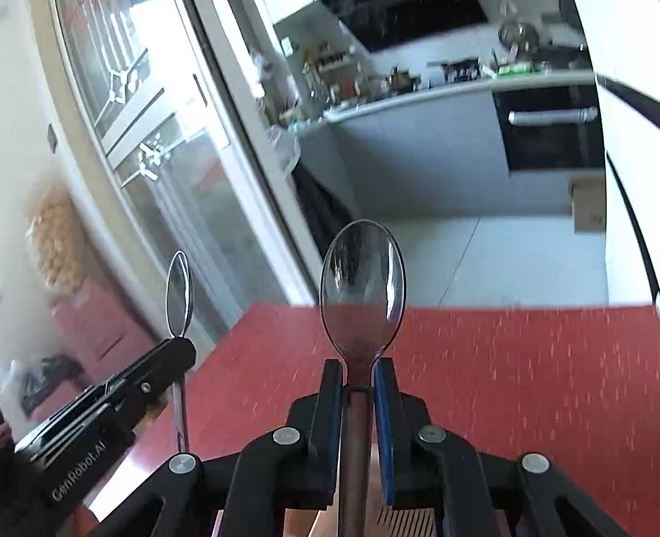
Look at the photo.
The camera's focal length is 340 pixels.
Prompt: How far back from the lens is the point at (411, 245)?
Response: approximately 1.87 metres

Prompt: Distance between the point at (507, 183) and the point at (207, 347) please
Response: approximately 1.65 metres

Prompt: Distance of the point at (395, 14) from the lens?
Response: approximately 1.70 metres

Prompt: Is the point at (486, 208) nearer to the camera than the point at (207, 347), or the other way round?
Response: the point at (207, 347)

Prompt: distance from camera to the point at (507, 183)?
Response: approximately 1.60 metres

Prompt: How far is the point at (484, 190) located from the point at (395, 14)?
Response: approximately 1.28 metres

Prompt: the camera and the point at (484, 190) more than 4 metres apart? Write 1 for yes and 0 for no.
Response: 0

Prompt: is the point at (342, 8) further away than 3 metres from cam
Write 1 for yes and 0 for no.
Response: 0

